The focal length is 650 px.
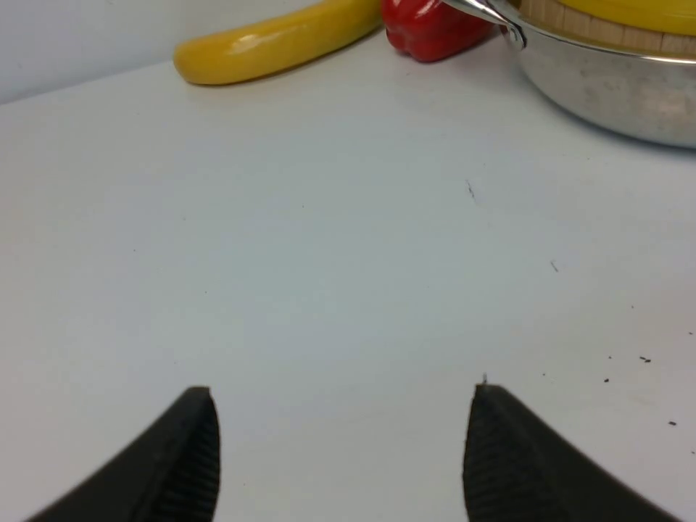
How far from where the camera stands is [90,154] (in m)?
0.46

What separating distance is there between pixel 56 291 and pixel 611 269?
290 millimetres

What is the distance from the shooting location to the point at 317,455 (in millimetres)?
264

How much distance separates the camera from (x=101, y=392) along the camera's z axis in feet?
1.00

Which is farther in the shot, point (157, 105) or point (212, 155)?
point (157, 105)

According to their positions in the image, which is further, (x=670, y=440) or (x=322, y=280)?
(x=322, y=280)

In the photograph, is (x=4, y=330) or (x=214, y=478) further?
(x=4, y=330)

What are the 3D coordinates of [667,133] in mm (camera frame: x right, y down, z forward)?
(161, -65, 339)

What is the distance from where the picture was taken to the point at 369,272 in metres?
0.33

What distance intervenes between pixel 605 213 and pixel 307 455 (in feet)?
0.63

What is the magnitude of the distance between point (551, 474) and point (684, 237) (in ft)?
0.89

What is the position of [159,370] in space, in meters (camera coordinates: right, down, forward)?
(-0.090, 0.052, 0.309)

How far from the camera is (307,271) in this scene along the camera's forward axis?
13.42 inches

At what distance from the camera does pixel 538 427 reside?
9.9 cm

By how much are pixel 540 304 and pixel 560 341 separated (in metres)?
0.02

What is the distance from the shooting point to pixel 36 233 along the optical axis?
0.40m

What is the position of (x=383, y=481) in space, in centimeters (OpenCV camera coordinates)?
(1.4, 8.5, 25.2)

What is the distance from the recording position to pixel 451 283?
31.9cm

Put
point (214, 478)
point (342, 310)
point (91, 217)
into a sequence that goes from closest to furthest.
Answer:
1. point (214, 478)
2. point (342, 310)
3. point (91, 217)

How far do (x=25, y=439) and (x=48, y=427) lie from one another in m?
0.01

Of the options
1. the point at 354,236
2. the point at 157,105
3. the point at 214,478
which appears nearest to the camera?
the point at 214,478

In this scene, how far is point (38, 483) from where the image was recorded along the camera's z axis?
27.5cm

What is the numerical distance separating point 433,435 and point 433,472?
0.053 feet
